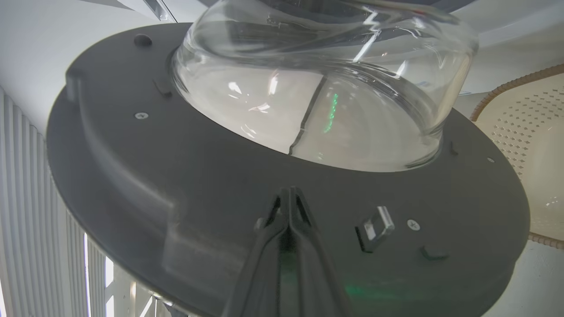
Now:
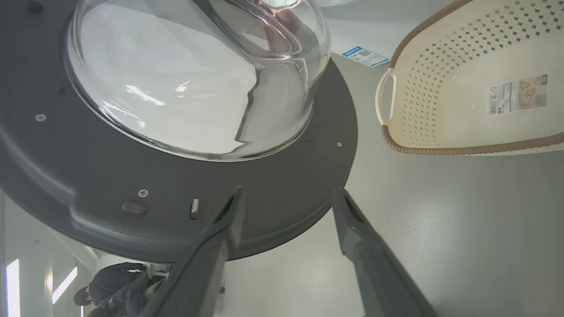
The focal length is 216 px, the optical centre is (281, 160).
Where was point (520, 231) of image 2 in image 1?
out of view
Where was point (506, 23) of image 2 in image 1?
out of view
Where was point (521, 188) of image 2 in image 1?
out of view
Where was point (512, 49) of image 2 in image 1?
out of view
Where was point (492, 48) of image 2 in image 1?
out of view
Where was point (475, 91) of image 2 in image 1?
out of view
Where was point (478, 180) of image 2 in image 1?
out of view
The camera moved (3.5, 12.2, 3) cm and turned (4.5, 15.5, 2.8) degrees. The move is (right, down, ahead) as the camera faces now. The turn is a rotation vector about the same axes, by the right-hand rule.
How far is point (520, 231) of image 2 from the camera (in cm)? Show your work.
Match in image 1: out of view, so can't triangulate
Depth by eye ~ 31.3 cm
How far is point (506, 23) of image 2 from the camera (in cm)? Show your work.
Match in image 1: out of view, so can't triangulate
Depth by eye ~ 30.5 cm
